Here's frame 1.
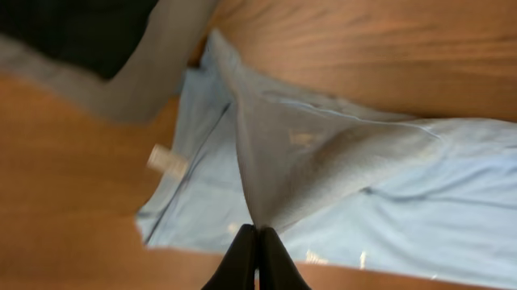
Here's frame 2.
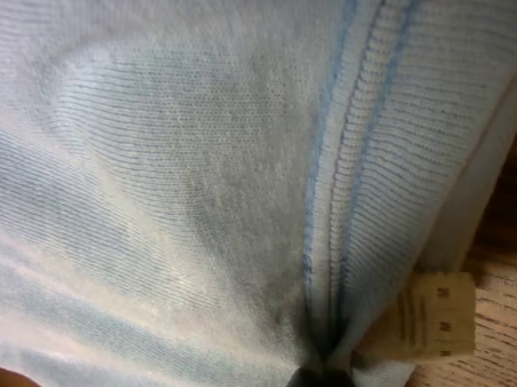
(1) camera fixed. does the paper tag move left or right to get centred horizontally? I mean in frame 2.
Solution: Left.
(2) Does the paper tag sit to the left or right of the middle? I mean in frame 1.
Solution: Left.
